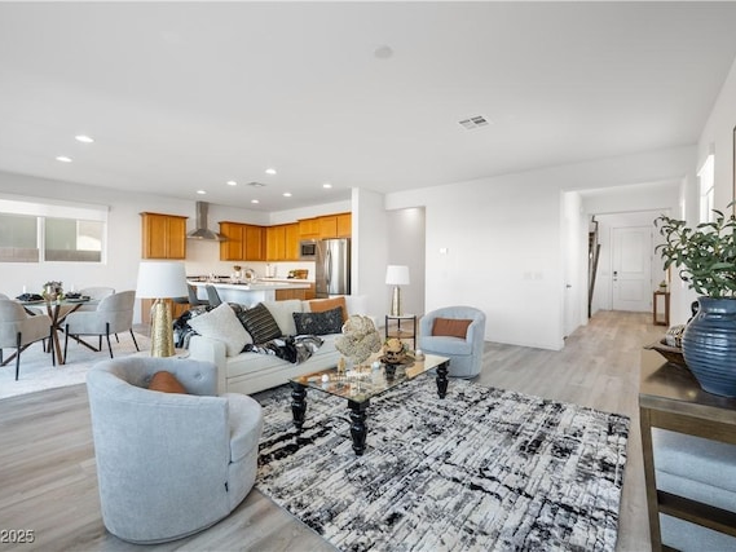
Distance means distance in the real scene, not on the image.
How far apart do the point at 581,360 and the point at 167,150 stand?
6024 mm

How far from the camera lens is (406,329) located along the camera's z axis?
713 cm

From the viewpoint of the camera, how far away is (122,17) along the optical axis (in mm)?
2063

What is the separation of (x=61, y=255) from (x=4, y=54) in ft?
16.4

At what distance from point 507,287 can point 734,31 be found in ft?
12.5

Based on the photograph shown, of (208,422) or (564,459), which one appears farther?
(564,459)

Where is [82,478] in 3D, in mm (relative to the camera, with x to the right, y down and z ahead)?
(-1663, 1184, 2067)

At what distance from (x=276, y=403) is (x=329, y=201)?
537 cm

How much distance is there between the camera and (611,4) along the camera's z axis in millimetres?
1924

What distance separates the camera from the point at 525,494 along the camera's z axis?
1869mm

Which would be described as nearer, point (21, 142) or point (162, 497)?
point (162, 497)

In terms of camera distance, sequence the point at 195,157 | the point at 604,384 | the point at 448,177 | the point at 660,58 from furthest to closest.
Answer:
the point at 448,177 → the point at 195,157 → the point at 604,384 → the point at 660,58

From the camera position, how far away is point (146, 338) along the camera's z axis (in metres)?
5.89

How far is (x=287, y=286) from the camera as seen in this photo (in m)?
5.62

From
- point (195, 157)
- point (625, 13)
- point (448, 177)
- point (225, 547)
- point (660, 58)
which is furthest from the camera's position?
point (448, 177)

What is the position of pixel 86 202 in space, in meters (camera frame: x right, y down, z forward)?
(-5.08, -1.33, 6.40)

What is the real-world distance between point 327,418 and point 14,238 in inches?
258

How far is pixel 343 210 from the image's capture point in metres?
7.73

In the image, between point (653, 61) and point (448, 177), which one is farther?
point (448, 177)

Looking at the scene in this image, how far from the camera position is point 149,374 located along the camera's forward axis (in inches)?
79.0

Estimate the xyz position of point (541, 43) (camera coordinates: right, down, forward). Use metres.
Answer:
(1.14, -1.53, 2.25)

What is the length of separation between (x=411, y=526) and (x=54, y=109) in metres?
4.48

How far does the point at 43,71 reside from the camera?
2.66m
